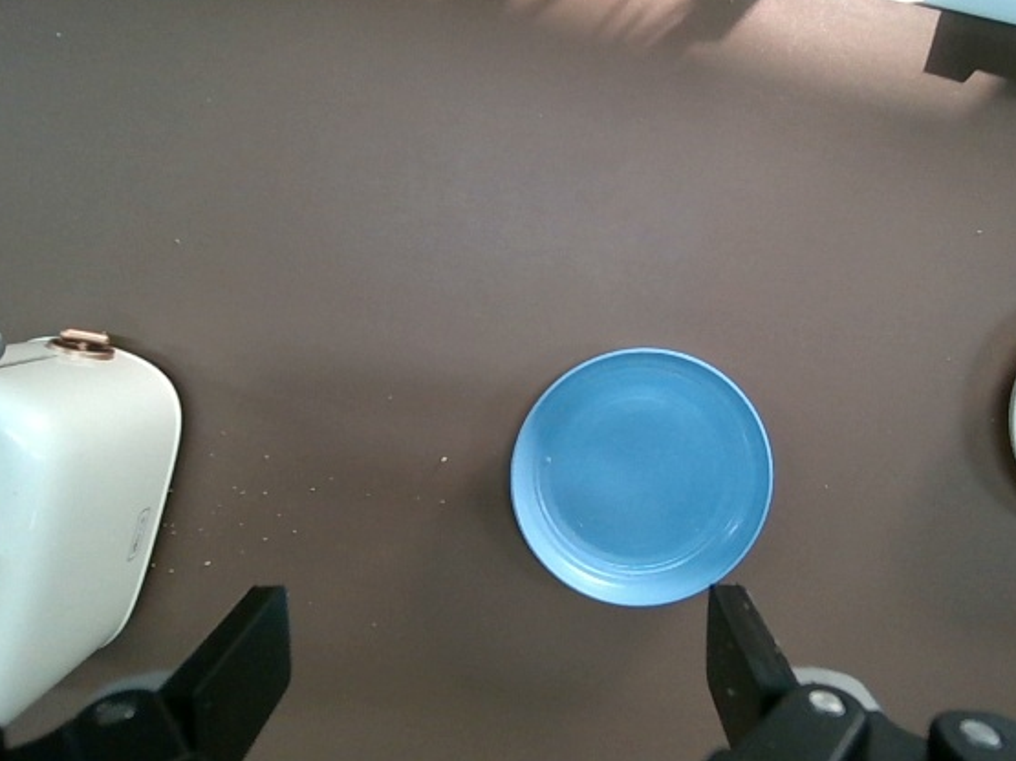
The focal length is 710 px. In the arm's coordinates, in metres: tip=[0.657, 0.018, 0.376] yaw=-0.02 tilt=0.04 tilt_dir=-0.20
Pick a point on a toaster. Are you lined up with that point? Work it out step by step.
Toaster: at (70, 425)
Spot straight below the gripper: (514, 364)
Offset right in the picture ≈ -0.250 m
Offset up in the picture ≈ -0.008 m
Picture right, in the arm's axes = (cos(yaw), sin(yaw)) = (cos(-0.02), sin(-0.02)) = (1.000, -0.020)
Picture up, in the arm's axes = (-sin(yaw), cos(yaw)) = (0.020, 1.000)
Move = offset right * picture right + offset up * picture up = -0.250 * (1.000, -0.020) + (-0.008) * (0.020, 1.000) = (-0.250, -0.003) m
Goal = tip + move = (0.657, 0.018) + (-0.250, -0.003) = (0.407, 0.015) m
Distance to move = sqrt((-0.250)^2 + (-0.003)^2) = 0.250 m
Lined up (within 0.02 m)? 0.250 >= 0.02, so no
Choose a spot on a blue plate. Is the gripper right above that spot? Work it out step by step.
Blue plate: at (643, 452)
Spot straight below the gripper: (514, 364)
Offset right in the picture ≈ 0.099 m
Offset up in the picture ≈ -0.071 m
Picture right, in the arm's axes = (cos(yaw), sin(yaw)) = (cos(-0.02), sin(-0.02)) = (1.000, -0.020)
Picture up, in the arm's axes = (-sin(yaw), cos(yaw)) = (0.020, 1.000)
Move = offset right * picture right + offset up * picture up = 0.099 * (1.000, -0.020) + (-0.071) * (0.020, 1.000) = (0.098, -0.073) m
Goal = tip + move = (0.657, 0.018) + (0.098, -0.073) = (0.755, -0.055) m
Distance to move = sqrt(0.098^2 + (-0.073)^2) = 0.122 m
Lined up (within 0.02 m)? 0.122 >= 0.02, so no
